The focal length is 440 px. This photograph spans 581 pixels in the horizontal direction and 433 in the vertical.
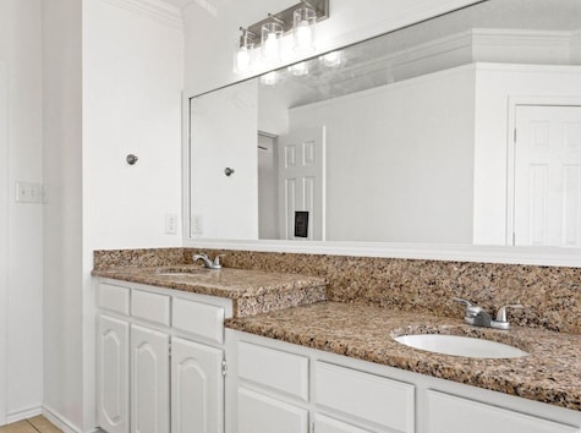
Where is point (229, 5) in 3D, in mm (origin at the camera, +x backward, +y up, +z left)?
(-2398, 1138, 328)

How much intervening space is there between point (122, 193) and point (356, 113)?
53.6 inches

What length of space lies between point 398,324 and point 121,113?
188cm

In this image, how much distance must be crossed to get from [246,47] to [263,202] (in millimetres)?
790

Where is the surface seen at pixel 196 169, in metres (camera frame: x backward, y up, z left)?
(-2.65, 0.28, 0.56)

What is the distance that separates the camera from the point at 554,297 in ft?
4.31

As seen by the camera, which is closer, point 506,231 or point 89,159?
point 506,231

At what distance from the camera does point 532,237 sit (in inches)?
53.8

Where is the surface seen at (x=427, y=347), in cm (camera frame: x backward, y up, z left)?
(-138, -42, -44)

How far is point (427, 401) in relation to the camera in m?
1.03

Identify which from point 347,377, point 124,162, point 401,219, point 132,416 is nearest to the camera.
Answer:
point 347,377

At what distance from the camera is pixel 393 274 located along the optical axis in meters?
1.69

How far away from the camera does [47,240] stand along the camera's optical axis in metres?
2.56

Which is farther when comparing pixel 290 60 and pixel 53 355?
pixel 53 355

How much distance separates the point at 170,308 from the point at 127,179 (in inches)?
37.0

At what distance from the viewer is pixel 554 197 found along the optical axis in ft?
4.35

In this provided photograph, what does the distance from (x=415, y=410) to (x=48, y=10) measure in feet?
9.23

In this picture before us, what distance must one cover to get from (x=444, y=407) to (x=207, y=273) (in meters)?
1.46

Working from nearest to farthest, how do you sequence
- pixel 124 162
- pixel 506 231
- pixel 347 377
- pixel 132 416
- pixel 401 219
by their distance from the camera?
pixel 347 377, pixel 506 231, pixel 401 219, pixel 132 416, pixel 124 162

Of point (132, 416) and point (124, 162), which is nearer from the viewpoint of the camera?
point (132, 416)

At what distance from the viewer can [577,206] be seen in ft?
4.22

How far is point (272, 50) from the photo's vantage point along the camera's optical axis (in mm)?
2113

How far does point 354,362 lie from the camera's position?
118 centimetres
